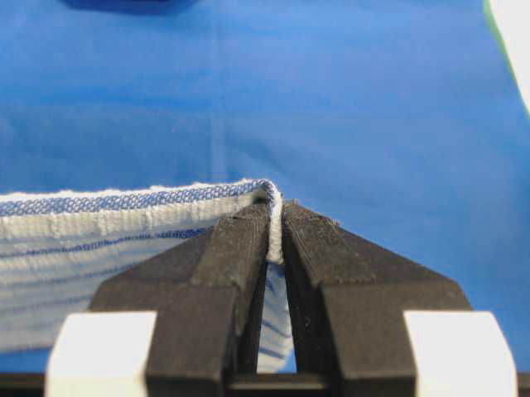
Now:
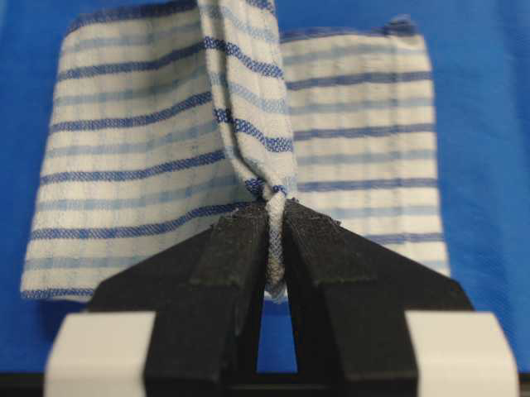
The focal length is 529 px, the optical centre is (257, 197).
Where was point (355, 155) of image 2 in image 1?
out of view
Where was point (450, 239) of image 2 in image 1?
out of view
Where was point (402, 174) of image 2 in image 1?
out of view
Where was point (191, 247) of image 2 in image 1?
on the gripper
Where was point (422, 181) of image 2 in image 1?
out of view
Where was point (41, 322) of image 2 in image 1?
out of view
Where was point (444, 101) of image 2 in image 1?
out of view
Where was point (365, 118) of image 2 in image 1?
out of view
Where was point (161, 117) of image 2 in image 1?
out of view
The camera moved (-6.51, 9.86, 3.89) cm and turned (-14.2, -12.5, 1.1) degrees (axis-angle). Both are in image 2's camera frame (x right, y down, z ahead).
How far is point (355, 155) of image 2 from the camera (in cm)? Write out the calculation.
Match in image 1: out of view, so can't triangulate
Depth by eye ≈ 24.7 cm
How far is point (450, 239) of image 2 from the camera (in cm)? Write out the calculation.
Match in image 1: out of view, so can't triangulate
Depth by eye ≈ 23.3 cm
